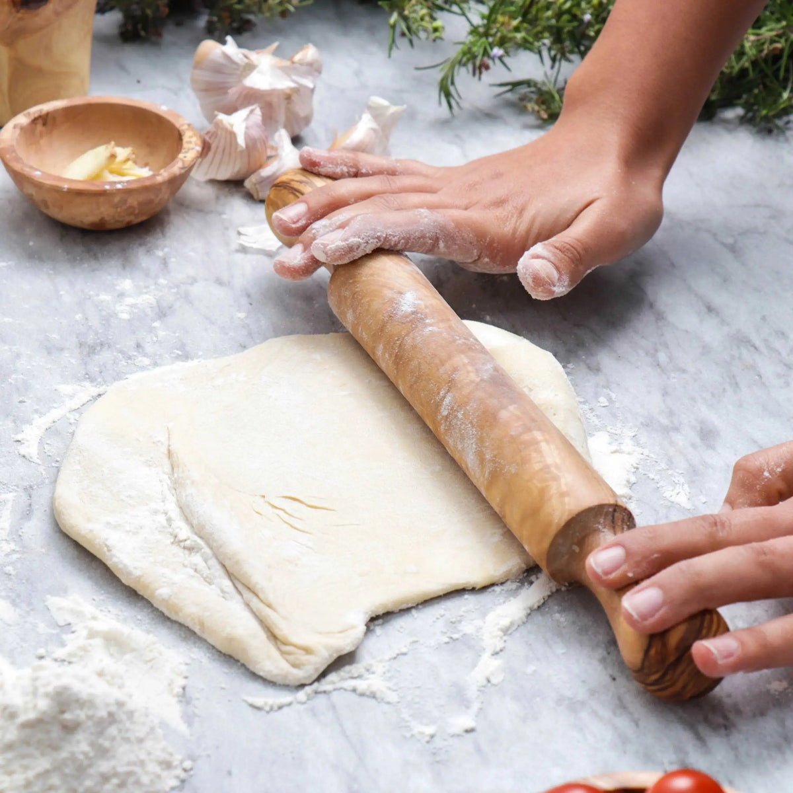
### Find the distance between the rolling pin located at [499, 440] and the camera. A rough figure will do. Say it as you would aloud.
Sixty-four centimetres.

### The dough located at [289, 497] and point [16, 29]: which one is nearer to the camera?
The dough located at [289, 497].

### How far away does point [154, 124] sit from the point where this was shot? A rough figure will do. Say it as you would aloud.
Eighty-six centimetres.

